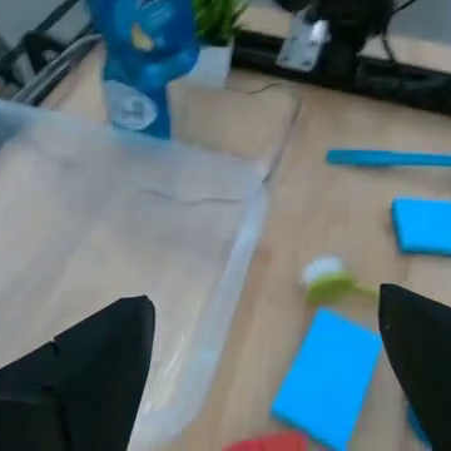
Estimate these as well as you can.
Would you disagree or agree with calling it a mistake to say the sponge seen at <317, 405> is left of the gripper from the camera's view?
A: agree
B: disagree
A: agree
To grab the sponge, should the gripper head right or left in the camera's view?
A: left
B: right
B: right
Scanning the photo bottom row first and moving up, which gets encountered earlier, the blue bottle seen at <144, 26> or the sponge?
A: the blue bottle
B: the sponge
B: the sponge
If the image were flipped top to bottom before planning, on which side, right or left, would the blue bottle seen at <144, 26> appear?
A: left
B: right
A: left
